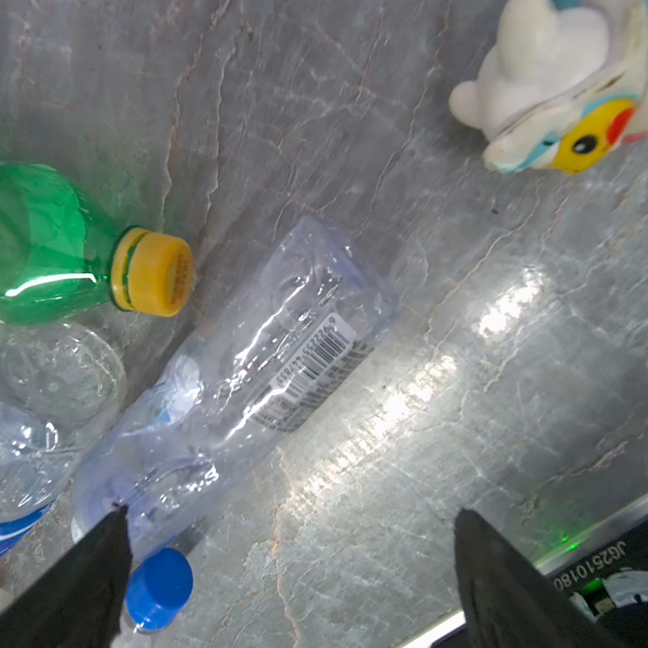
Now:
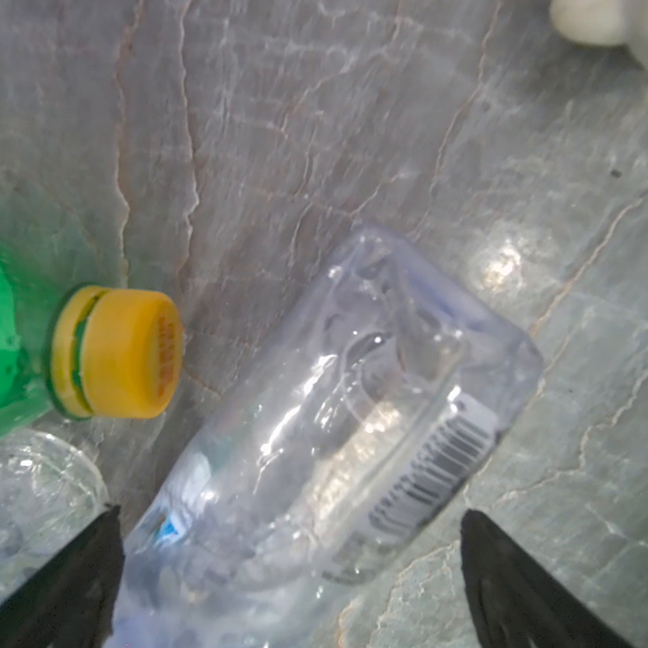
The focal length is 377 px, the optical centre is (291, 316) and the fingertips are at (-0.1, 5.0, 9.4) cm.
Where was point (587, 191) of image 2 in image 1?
[475, 220]
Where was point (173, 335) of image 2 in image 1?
[186, 269]
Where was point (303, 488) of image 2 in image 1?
[248, 365]
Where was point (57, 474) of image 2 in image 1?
[93, 362]
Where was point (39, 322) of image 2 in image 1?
[107, 244]
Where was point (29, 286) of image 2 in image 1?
[98, 223]
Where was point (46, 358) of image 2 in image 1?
[109, 265]
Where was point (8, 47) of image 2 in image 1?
[111, 67]
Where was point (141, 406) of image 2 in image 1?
[161, 307]
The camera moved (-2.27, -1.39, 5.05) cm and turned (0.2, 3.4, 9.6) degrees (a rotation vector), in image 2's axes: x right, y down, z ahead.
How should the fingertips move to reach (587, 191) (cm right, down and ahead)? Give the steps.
Same point in image 1: (475, 220)
Lens distortion: small
With the camera's turn undone = (475, 220) rotated by (-0.2, -3.4, -9.6) degrees = (430, 197)
Disparity in x = 430 − 587 = -157 px
Pixels from centre = 430 − 291 = 139 px
Depth = (focal length × move right − pixels from centre × move ahead) / disparity = (377 × (-2.27) − 139 × 5.05) / (-157) = (-855.79 − 701.95) / (-157) = -1557.74 / (-157) = 9.9 cm
Right of the camera ≈ 7.8 cm
Down from the camera ≈ -3.1 cm
From the fingertips = (right, down, depth) − fingertips = (7.8, -3.1, 9.9) − (-0.1, 5.0, 9.4) = (7.9, -8.1, 0.5) cm
Between the fingers? no
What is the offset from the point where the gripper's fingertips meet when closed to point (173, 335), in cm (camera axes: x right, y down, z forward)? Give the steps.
Same point in image 1: (186, 269)
Lens distortion: small, but non-square pixels can throw off triangulation
Depth ≈ 10.1 cm
Right of the camera = (x − centre x) × depth / focal length = (173 − 291) × 10.1 / 377 = -3.2 cm
Down from the camera = (y − centre y) × depth / focal length = (335 − 316) × 10.1 / 377 = 0.5 cm
From the fingertips = (right, down, depth) − fingertips = (-3.2, 0.5, 10.1) − (-0.1, 5.0, 9.4) = (-3.1, -4.5, 0.7) cm
Between the fingers? no
